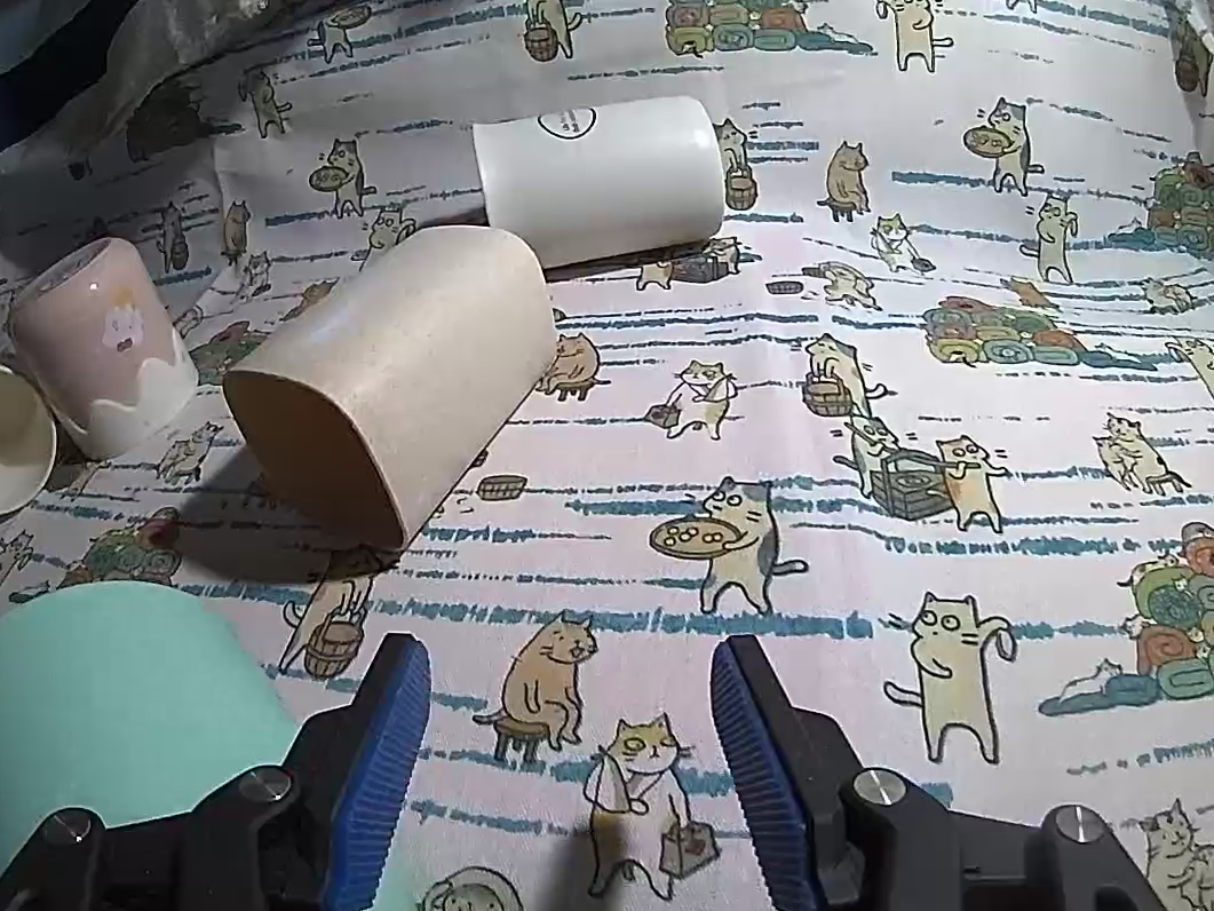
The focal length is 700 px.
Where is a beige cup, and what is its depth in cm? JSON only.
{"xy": [369, 402], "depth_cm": 18.6}
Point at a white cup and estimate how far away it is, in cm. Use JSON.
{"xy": [610, 180], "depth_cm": 29.5}
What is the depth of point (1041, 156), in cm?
28.9
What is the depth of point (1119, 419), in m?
0.207
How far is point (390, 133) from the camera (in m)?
0.385
